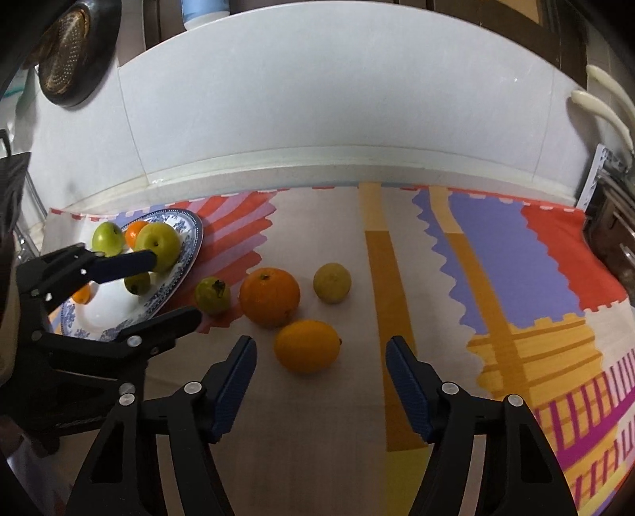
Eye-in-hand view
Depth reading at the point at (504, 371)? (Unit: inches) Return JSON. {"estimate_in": 5.0}
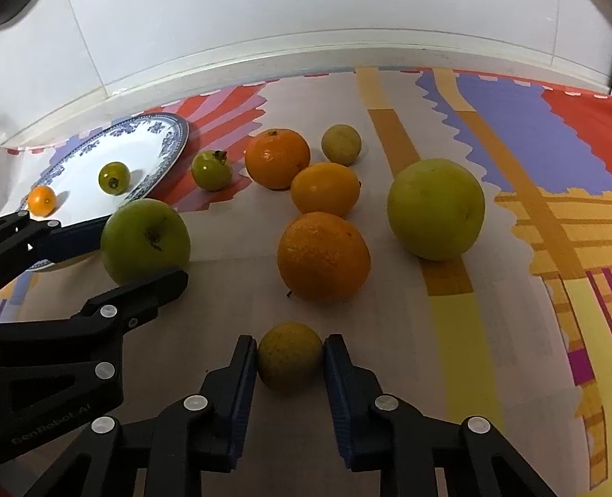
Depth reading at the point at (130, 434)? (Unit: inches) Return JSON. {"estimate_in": 2.4}
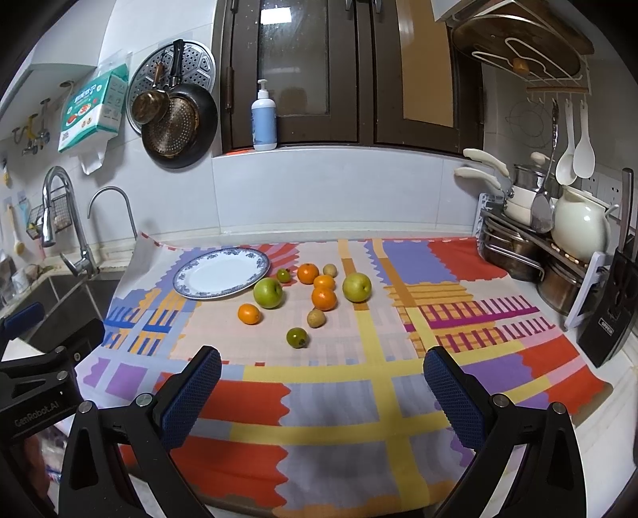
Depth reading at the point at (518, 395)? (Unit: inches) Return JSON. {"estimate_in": 8.4}
